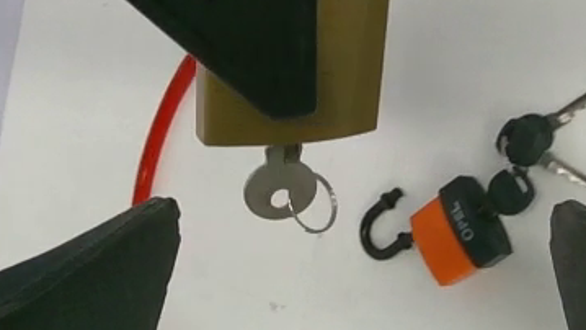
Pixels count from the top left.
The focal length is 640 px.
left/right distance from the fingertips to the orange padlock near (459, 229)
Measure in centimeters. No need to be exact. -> right by 4 cm
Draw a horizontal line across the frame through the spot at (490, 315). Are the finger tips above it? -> yes
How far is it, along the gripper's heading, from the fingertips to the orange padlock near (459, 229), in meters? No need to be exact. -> about 0.08 m
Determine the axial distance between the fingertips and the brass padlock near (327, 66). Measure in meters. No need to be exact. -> about 0.03 m
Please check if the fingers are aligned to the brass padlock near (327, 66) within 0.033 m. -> yes
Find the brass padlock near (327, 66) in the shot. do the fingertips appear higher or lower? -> lower
